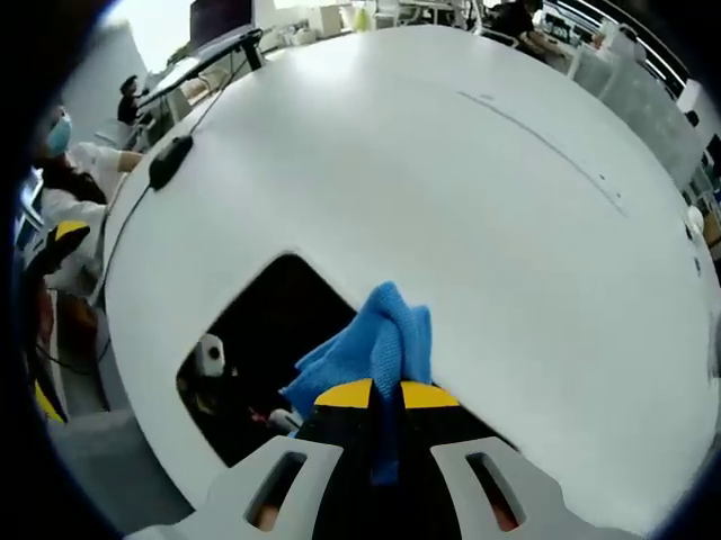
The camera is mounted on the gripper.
Where along the depth axis is the point at (495, 180), counting from the camera? Report lengths in cm.

18.4 cm

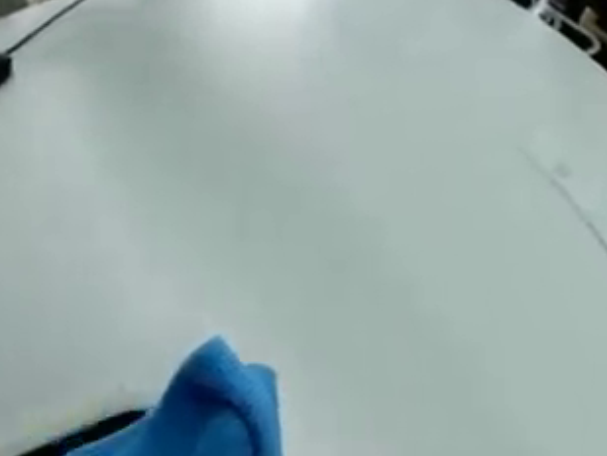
Where along the depth axis is the point at (551, 278), counting from the camera? Report lengths in cm.

21.4 cm

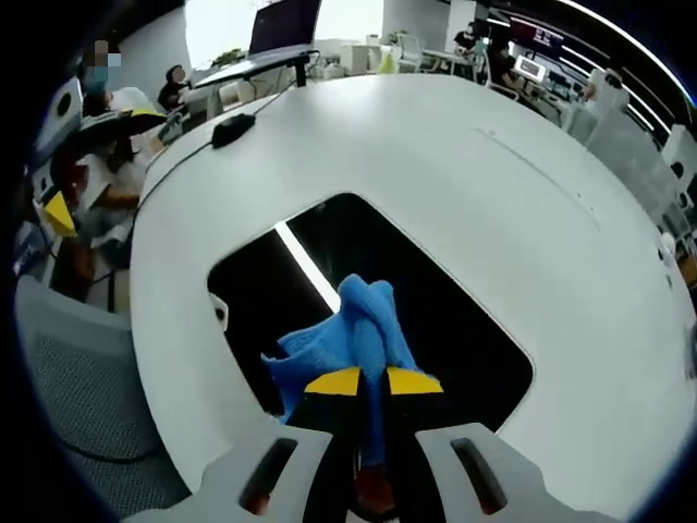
Where along the depth axis is the point at (249, 187), counting from the camera? Report lengths in cm.

22.7 cm

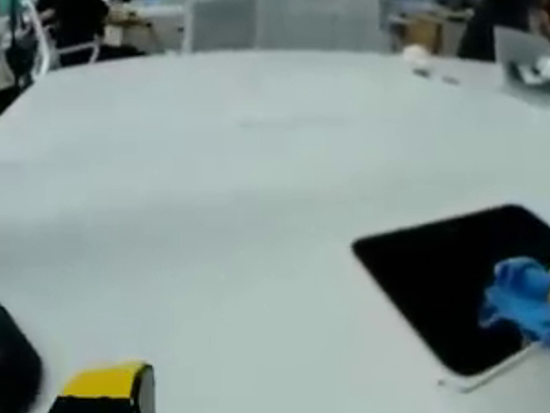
Where along the depth axis is the point at (68, 252), counting from the camera? Report lengths in cm.

31.7 cm

